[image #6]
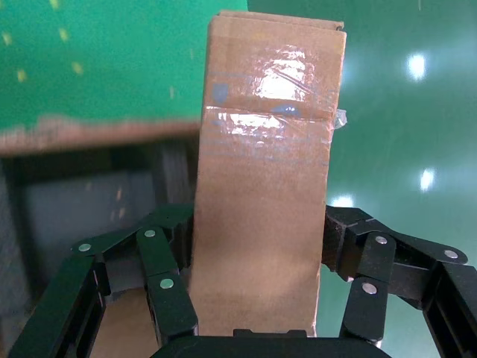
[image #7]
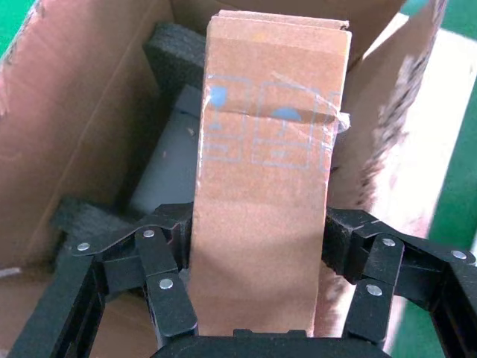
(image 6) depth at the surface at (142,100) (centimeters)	56
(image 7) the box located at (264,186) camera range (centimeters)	12
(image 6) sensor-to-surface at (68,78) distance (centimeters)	51
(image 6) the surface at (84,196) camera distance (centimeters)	55
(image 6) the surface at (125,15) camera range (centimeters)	54
